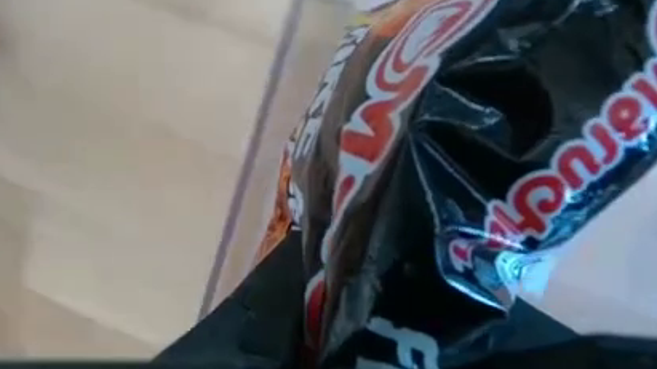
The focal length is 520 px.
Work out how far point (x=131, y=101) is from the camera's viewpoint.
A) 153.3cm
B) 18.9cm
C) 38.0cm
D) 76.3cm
B

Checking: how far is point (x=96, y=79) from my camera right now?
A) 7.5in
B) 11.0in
A

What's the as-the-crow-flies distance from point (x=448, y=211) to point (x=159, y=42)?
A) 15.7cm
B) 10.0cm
A

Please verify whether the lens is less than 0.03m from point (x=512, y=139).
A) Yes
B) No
B

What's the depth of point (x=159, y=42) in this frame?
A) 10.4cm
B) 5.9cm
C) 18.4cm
C

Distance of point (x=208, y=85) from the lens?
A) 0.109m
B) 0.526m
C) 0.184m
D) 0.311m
C

